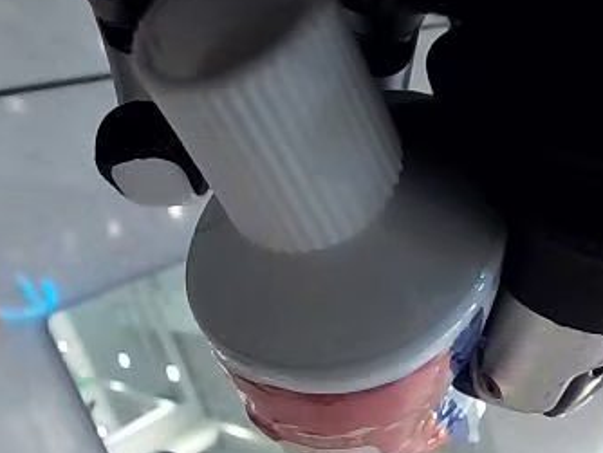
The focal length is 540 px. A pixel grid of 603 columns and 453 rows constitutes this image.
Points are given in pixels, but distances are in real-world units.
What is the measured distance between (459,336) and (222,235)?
0.122 feet

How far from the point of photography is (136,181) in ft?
0.333

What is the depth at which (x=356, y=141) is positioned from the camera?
0.222 ft

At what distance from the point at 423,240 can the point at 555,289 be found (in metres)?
0.018

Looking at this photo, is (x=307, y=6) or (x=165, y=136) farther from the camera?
(x=165, y=136)

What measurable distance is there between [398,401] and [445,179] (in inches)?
1.24

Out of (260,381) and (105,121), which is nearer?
(260,381)

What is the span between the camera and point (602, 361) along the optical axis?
7.8 cm

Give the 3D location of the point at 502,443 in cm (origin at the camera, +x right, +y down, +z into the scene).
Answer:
(37.6, 40.2, 93.8)

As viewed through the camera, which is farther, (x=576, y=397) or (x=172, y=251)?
(x=172, y=251)

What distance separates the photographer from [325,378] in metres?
0.068

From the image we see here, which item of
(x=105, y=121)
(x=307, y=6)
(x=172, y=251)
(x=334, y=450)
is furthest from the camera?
(x=172, y=251)

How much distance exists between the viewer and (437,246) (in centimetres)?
6.9

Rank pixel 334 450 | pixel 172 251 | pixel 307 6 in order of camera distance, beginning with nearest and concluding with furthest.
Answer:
pixel 307 6 → pixel 334 450 → pixel 172 251

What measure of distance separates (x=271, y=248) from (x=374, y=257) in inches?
0.57

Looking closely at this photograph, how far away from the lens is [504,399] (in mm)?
91

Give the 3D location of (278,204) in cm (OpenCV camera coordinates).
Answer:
(-0.3, -0.3, 6.9)

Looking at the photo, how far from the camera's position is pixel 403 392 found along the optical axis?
72 mm

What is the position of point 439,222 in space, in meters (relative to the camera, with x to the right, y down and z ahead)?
(0.018, 0.000, 0.071)

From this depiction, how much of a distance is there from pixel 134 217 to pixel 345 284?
546 millimetres

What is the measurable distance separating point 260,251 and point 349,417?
2.7 centimetres

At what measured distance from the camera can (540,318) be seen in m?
0.072

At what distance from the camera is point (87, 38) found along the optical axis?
22.99 inches
